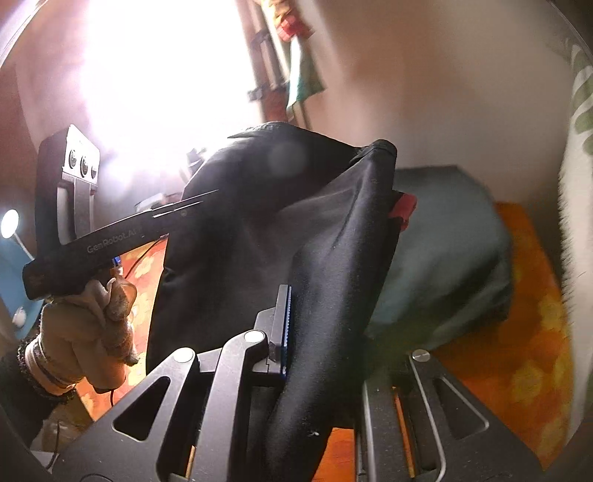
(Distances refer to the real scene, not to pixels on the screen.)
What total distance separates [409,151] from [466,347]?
1.068 ft

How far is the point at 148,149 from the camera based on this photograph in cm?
49.3

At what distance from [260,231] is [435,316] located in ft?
0.605

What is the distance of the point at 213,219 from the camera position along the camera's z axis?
165 mm

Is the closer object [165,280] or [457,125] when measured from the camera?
[165,280]

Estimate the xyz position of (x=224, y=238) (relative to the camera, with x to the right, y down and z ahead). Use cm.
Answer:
(-5.5, 0.0, 16.3)

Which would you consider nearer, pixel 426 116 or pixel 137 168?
pixel 426 116

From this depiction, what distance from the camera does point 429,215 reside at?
24.4 centimetres

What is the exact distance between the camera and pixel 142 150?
1.636 feet

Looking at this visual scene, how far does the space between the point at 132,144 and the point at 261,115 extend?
1.496 ft

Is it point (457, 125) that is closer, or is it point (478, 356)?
point (478, 356)

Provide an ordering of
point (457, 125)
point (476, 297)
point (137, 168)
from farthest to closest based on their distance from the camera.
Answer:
1. point (137, 168)
2. point (457, 125)
3. point (476, 297)

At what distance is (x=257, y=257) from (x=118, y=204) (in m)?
0.987

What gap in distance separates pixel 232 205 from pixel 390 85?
0.319 m

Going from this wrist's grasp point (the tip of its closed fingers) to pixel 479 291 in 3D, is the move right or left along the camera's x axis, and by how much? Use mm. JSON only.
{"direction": "right", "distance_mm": 183}

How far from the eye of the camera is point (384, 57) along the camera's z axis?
25.5 cm

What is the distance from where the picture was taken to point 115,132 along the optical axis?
1.513 ft

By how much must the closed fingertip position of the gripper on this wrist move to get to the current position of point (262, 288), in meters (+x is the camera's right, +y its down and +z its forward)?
(-0.023, -0.006, 0.006)

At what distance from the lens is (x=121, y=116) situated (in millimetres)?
416

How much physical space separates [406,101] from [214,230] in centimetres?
34.7

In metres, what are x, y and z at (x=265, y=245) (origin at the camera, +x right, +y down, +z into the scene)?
(-0.021, 0.005, 0.148)

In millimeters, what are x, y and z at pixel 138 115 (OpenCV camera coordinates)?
(-404, -309, 409)

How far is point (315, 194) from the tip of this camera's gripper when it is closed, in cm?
7.0

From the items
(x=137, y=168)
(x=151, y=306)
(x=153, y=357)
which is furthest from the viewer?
(x=137, y=168)

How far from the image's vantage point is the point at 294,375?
6.4 cm

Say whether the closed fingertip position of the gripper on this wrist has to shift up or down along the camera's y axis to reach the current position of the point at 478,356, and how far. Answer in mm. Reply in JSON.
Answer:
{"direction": "down", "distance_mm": 101}

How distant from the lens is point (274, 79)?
10.95 inches
